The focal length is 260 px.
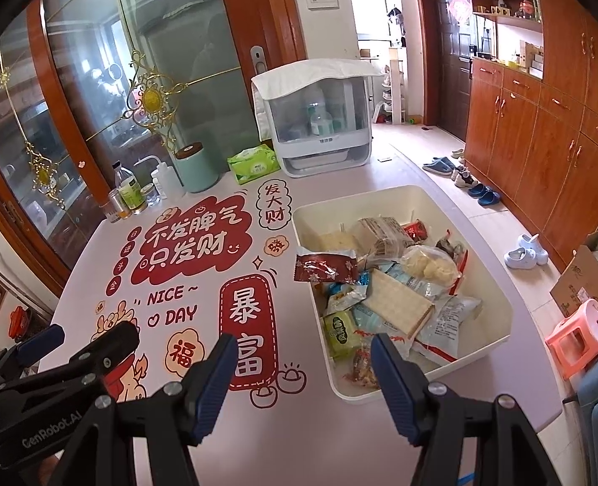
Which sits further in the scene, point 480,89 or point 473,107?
point 473,107

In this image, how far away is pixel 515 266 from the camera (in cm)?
105.6

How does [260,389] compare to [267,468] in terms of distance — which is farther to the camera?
[260,389]

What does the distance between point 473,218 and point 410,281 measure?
148.2 cm

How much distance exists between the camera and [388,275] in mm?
327

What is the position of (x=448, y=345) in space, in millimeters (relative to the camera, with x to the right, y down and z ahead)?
(180, 119, 252)

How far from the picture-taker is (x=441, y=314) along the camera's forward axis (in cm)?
27.2

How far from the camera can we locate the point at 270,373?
0.308 meters

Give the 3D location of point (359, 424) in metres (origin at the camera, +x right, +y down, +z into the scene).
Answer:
(0.071, 0.212, 0.240)

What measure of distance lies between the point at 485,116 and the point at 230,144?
179.4 cm

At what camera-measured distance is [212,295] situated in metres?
0.424

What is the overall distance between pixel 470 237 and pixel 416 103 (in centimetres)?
296.1

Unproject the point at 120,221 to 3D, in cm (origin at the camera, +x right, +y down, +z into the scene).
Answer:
(-60.9, -8.9, 72.2)

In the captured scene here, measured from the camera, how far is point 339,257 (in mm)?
311

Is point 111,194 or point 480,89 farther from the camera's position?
point 480,89

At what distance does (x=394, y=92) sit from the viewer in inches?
97.79

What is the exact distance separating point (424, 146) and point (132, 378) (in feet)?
8.878

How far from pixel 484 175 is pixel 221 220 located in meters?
1.969

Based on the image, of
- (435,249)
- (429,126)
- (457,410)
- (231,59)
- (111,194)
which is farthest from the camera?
(429,126)

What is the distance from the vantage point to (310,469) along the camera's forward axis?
20.8cm

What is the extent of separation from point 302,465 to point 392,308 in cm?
22.2

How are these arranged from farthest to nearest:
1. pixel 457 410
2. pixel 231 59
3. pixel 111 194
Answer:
pixel 111 194, pixel 231 59, pixel 457 410

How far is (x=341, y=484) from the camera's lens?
0.618ft
